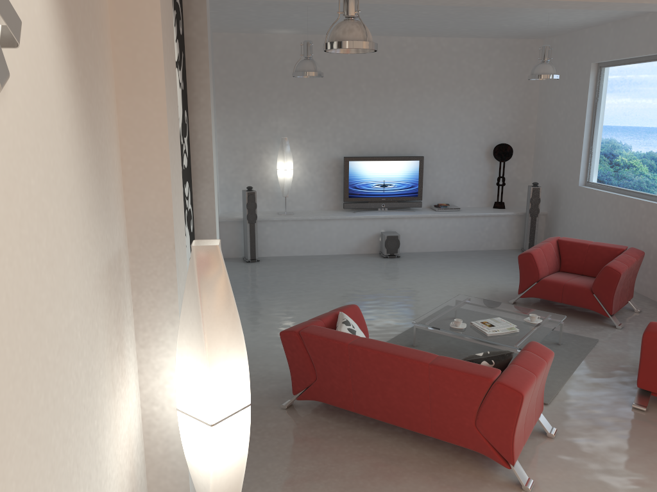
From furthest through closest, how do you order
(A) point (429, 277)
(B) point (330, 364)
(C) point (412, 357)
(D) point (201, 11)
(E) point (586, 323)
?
(A) point (429, 277), (E) point (586, 323), (D) point (201, 11), (B) point (330, 364), (C) point (412, 357)

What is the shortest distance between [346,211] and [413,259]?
4.72 feet

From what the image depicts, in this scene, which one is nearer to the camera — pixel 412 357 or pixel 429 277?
pixel 412 357

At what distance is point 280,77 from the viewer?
921 centimetres

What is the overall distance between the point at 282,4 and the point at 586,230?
5467 mm

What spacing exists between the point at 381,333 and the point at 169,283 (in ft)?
12.5

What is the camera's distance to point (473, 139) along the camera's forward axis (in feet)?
32.4

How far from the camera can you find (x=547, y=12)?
23.1 feet

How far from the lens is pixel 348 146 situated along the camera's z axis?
31.5 feet

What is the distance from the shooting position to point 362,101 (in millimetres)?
9471

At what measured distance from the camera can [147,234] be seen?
2.48m

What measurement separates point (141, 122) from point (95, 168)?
1.44 ft

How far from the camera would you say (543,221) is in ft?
32.0

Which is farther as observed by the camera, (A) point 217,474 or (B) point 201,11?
(B) point 201,11

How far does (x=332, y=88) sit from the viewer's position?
368 inches

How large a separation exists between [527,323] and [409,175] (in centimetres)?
455

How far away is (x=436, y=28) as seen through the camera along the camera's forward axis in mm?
8405

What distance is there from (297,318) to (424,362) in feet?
9.91

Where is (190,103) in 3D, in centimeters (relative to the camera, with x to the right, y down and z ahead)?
(-122, -126, 503)

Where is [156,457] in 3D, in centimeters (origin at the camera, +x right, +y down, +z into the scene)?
(-82, 101, 272)

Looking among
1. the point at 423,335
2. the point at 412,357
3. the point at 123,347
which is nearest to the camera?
the point at 123,347

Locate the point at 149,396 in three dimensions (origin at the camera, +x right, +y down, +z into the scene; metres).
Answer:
(-0.83, 0.70, 2.65)

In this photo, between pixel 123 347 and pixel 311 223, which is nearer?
pixel 123 347
